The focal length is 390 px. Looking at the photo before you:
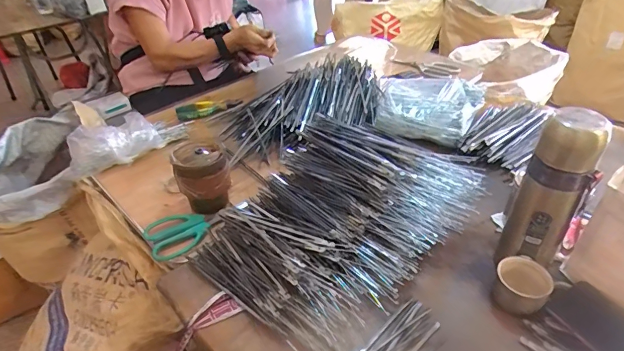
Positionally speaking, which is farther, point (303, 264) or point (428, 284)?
point (428, 284)

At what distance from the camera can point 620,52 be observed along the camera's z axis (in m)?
1.909

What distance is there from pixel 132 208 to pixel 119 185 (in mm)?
88

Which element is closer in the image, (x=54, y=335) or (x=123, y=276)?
(x=123, y=276)

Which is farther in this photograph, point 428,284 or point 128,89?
point 128,89

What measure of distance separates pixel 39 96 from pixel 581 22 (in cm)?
260.0

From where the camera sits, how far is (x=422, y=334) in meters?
0.479

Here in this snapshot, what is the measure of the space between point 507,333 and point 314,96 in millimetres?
560

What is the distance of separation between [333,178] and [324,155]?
0.131ft

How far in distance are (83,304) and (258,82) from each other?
2.136 ft

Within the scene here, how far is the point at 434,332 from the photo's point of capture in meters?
0.482

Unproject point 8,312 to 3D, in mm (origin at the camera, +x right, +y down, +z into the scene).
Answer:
(-853, 385, 1108)

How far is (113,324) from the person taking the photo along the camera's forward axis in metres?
0.696

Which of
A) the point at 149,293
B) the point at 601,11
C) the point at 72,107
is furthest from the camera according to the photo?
the point at 601,11

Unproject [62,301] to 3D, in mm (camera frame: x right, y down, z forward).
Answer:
(-514, 259, 812)

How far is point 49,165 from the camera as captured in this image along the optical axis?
1.078m

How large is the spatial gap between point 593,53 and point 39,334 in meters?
2.470

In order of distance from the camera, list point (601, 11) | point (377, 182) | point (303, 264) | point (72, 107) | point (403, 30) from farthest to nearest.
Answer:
point (601, 11)
point (403, 30)
point (72, 107)
point (377, 182)
point (303, 264)

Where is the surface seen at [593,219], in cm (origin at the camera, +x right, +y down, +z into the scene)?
(34.0, 5.3, 47.6)

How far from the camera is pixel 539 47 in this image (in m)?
1.286

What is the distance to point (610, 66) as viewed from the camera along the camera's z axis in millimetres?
1944

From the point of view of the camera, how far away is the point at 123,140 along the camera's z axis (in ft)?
2.358

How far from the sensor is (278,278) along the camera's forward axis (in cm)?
52.1
